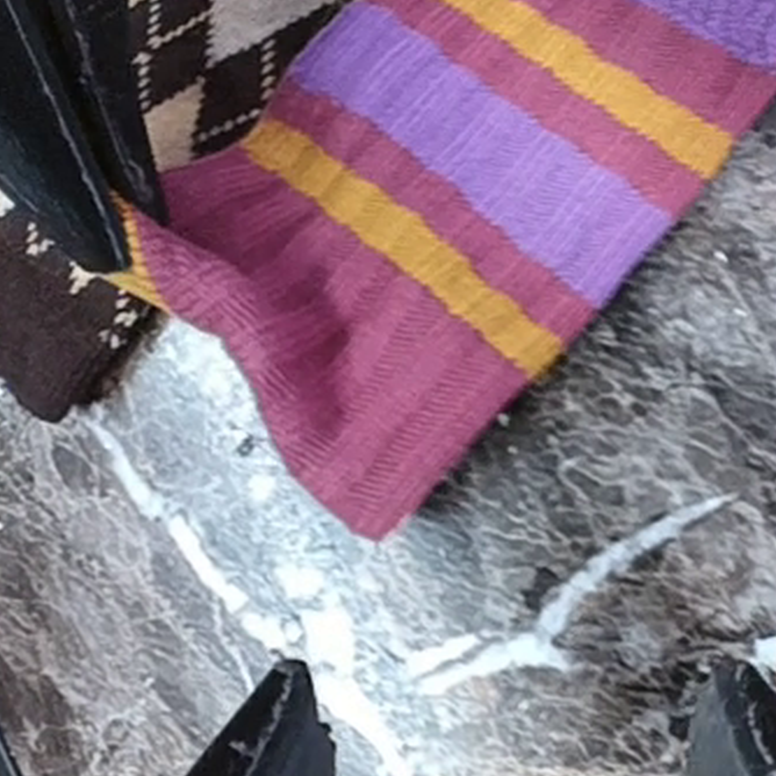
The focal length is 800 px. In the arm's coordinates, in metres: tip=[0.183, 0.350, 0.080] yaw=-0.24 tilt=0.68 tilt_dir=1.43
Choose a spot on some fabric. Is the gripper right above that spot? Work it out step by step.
Fabric: at (468, 161)
Going straight down, the gripper lands at: (546, 615)
Gap right in the picture ≈ -0.014 m
Gap up in the picture ≈ 0.085 m
Picture right, in the arm's axes = (cos(yaw), sin(yaw)) = (cos(-0.24), sin(-0.24)) = (0.971, -0.238)
Picture up, in the arm's axes = (-sin(yaw), cos(yaw)) = (0.238, 0.971)
Move = gap right · picture right + gap up · picture up = -0.014 · (0.971, -0.238) + 0.085 · (0.238, 0.971) = (0.007, 0.086) m
New position = tip + move = (0.183, 0.350) + (0.007, 0.086) = (0.190, 0.436) m
Distance to move = √(0.007² + 0.086²) = 0.086 m
Lined up (within 0.02 m)? 0.086 ≥ 0.02, so no
